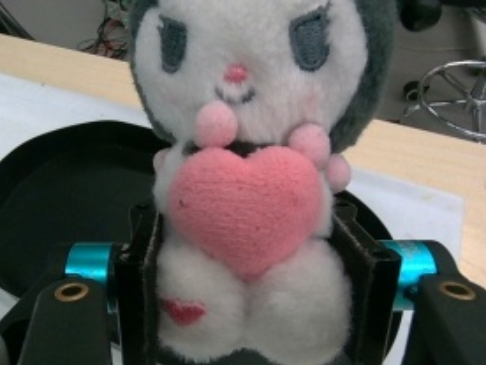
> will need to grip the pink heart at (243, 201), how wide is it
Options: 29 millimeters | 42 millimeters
29 millimeters
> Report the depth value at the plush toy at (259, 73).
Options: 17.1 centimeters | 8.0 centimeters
8.0 centimeters
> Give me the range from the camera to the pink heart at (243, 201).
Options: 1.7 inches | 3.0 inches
3.0 inches
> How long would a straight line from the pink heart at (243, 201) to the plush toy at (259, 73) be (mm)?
27 millimeters
